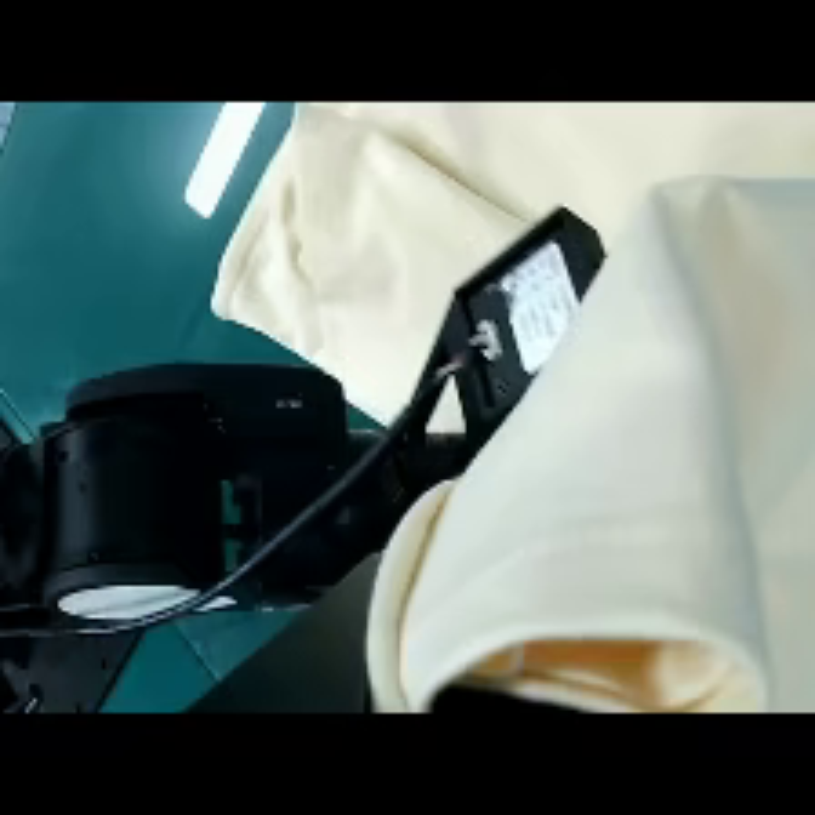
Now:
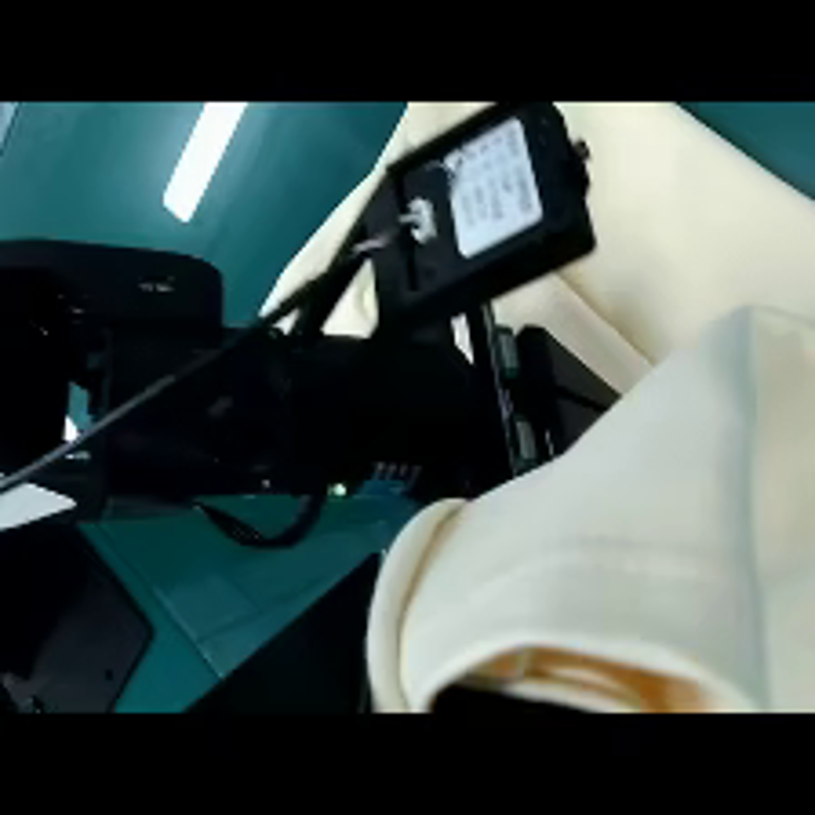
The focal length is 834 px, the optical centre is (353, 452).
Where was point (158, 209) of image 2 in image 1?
[181, 206]
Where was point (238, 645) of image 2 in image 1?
[230, 644]
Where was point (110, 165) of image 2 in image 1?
[135, 159]
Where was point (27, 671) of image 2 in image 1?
[25, 659]
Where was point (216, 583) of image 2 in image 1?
hidden
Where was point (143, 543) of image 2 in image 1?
hidden
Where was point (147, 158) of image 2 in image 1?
[171, 153]
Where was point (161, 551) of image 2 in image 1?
hidden
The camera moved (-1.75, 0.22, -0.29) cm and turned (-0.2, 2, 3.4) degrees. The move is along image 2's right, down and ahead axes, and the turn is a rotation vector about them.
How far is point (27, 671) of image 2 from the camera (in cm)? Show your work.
Same point in image 1: (25, 659)
Lens distortion: small
With the camera's turn undone = (25, 659) rotated by (0.2, -2, -3.4) degrees = (4, 679)
Shift in x = 4 - 27 = -23 px
Pixels from centre = 4 - 353 = -349 px
Depth = (focal length * move right - pixels from centre * move ahead) / shift = (834 * (-1.75) - (-349) * (-0.29)) / (-23) = (-1459.5 - 101.21) / (-23) = -1560.71 / (-23) = 67.9 cm
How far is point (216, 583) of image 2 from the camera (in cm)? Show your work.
Same point in image 1: hidden, so can't triangulate
Depth ~ 57.1 cm
